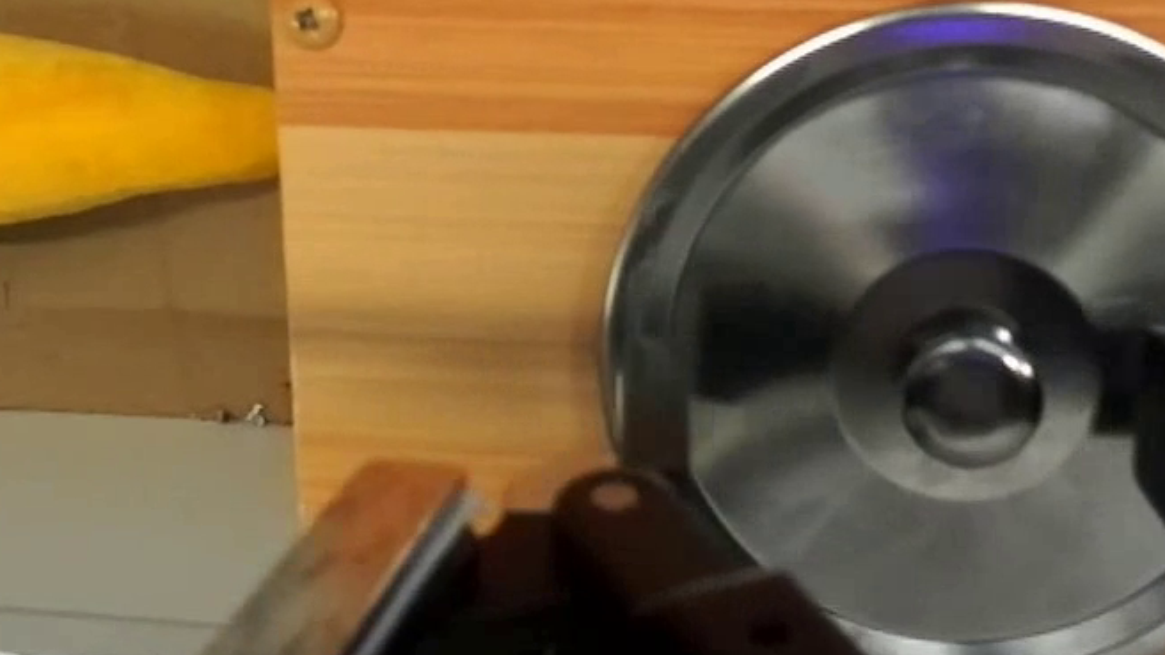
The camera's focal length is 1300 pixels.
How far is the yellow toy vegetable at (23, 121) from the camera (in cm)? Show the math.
Physical size ~ 3.7 cm
Endpoints: (23, 38), (23, 220)
Size in pixels = 220 - 38 = 182 px
Depth = focal length * physical size / size in pixels = 1300 * 3.7 / 182 = 26.4 cm
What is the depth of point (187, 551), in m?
0.238
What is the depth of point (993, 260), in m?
0.183
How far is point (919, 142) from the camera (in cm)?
18.0
